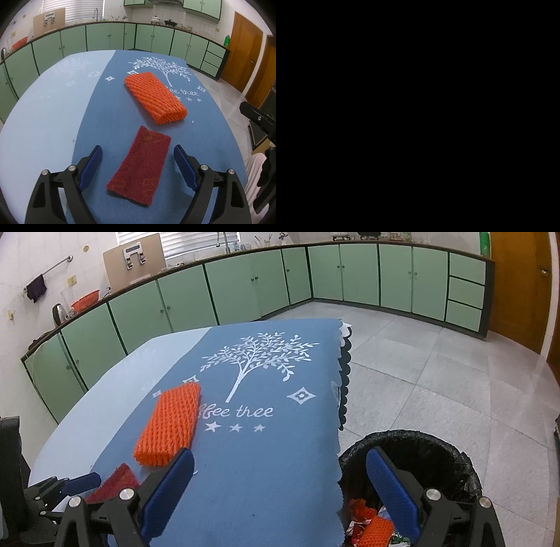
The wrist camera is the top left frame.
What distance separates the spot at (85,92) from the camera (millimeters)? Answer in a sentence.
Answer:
The spot at (85,92) lies at roughly 189 mm from the camera.
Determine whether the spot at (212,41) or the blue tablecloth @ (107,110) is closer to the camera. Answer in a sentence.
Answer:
Of the spot at (212,41) and the blue tablecloth @ (107,110), the shallower in depth is the blue tablecloth @ (107,110).
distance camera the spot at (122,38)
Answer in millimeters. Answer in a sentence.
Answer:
The range from the camera to the spot at (122,38) is 1754 mm.
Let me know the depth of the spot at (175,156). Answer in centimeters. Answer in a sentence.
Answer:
The distance between the lens and the spot at (175,156) is 10.9 cm.
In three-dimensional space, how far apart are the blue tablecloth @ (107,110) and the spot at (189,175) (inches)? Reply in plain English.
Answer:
Straight-line distance, the blue tablecloth @ (107,110) to the spot at (189,175): 5.6 in.
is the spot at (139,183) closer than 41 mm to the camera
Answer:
no
